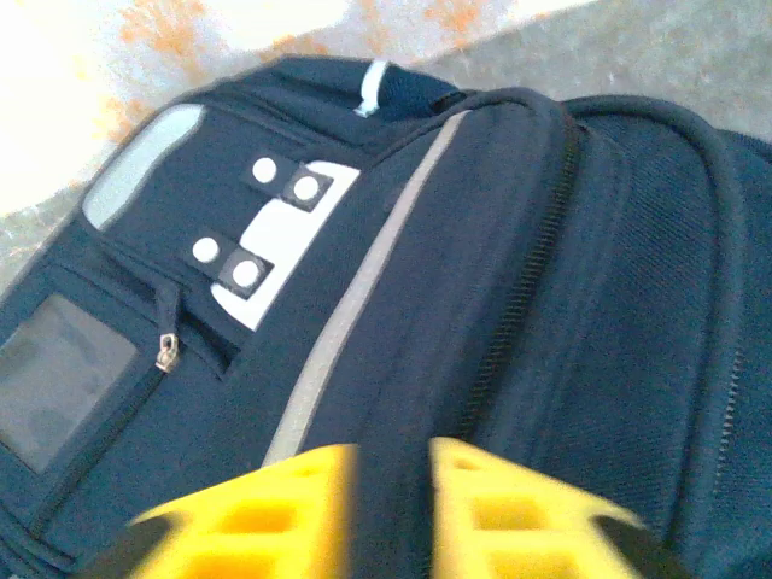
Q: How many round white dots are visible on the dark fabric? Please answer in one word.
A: Four
Q: How far does the TCP still need to travel forward to reach the level of the backpack near (x=507, y=265)? Report lengths in mm.
A: Roughly 34 mm
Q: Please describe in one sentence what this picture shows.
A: A dark navy backpack with light grey and white details lies on a surface, with a patterned white and orange area behind it and yellow gripper fingers at the bottom edge.
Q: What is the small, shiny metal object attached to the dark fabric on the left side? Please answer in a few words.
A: A zipper pull
Q: Operator question: is the backpack near (x=507, y=265) on the right of the gripper?
A: Yes
